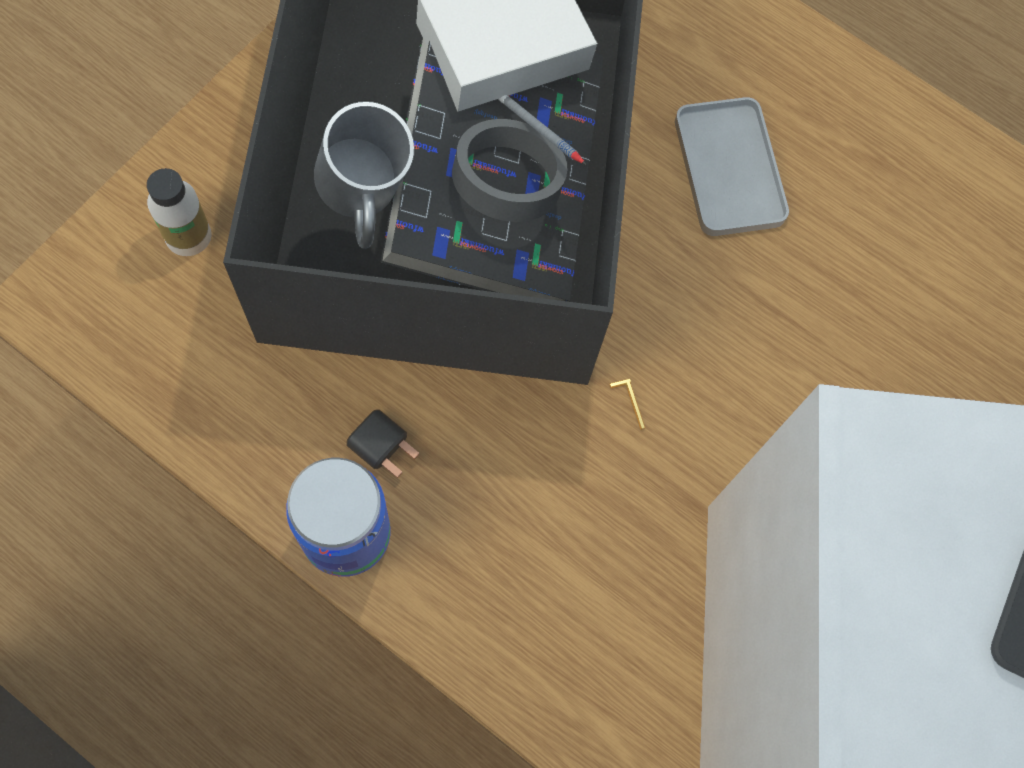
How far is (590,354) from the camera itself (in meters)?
1.00

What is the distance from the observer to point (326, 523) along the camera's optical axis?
0.90 m

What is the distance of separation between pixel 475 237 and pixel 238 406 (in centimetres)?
25.8

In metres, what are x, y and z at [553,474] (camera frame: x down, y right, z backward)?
(0.079, 0.036, -1.039)

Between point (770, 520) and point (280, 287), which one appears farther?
point (280, 287)

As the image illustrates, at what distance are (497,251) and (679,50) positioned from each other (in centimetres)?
34.1

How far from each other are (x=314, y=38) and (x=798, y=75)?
0.48 metres

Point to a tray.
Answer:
(731, 166)

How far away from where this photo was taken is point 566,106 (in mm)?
1057

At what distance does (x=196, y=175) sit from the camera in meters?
1.12

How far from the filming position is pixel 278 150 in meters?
1.03

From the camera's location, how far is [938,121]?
1178mm

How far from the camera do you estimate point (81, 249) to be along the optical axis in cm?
108.6

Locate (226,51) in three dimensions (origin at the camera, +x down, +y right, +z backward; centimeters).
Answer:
(-53.2, -45.7, -189.7)

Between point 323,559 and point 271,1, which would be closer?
point 323,559

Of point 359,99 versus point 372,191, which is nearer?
point 372,191

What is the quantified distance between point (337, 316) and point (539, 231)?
189 millimetres

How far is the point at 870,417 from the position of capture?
0.72 meters
